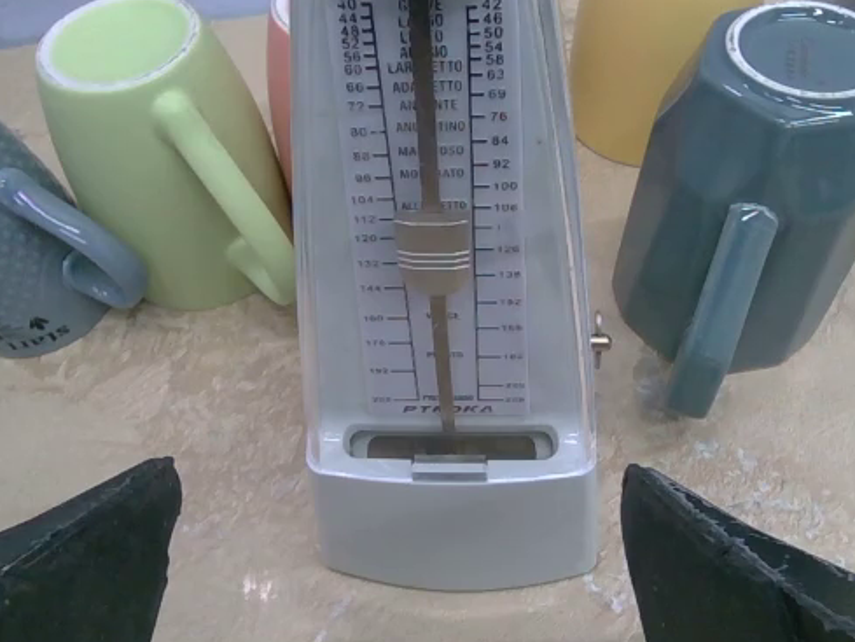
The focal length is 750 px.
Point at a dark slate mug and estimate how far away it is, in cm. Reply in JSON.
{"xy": [759, 182], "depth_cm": 21.9}
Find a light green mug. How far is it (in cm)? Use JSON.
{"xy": [149, 132], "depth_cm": 25.1}
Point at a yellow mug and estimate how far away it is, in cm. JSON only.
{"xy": [665, 34], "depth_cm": 29.7}
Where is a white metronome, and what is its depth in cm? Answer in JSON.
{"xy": [446, 272], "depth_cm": 15.9}
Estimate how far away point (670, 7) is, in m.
0.289
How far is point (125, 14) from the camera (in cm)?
26.5
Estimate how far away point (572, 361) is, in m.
0.184
